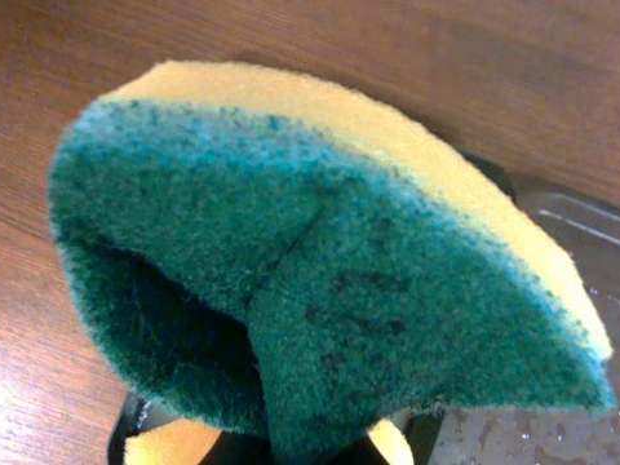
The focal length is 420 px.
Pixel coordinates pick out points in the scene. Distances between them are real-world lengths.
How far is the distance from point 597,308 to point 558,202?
0.084 m

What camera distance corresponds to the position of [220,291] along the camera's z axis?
0.072 meters

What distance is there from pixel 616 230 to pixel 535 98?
0.118 m

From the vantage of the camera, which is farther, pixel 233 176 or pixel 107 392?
pixel 107 392

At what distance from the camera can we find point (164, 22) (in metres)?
0.319

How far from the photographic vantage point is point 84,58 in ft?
1.018

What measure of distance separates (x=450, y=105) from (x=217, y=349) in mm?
303

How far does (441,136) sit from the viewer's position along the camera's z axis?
32.4 centimetres

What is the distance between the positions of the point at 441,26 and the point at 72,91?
0.290 m

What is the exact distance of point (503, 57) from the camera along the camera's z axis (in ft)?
1.107

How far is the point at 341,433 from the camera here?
0.201 ft

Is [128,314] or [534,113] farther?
[534,113]

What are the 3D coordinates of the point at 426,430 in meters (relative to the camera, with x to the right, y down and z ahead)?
(0.081, 0.138, 0.292)

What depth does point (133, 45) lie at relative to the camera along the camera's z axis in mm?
315

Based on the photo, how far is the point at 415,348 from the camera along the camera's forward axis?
6.3 centimetres

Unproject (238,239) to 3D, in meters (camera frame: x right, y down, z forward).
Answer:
(-0.011, 0.001, 0.061)

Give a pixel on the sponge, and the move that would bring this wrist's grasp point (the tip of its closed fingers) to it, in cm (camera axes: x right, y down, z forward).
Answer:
(322,297), offset (0.5, -2.4, -3.3)

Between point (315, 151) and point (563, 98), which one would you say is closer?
point (315, 151)
